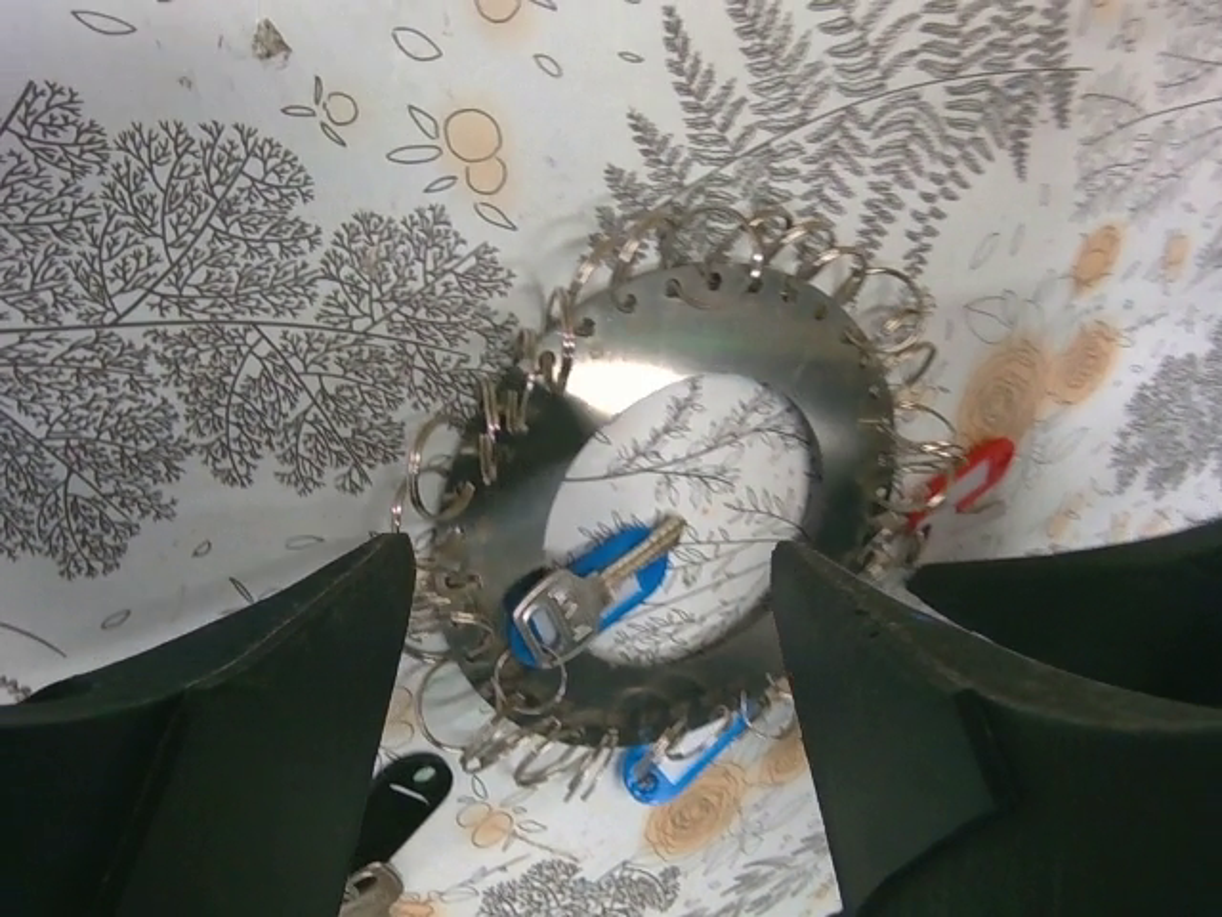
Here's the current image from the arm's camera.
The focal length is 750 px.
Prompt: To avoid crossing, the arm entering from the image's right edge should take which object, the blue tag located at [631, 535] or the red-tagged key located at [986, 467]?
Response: the red-tagged key

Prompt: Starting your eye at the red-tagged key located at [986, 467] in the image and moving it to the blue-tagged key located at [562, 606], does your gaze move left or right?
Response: left

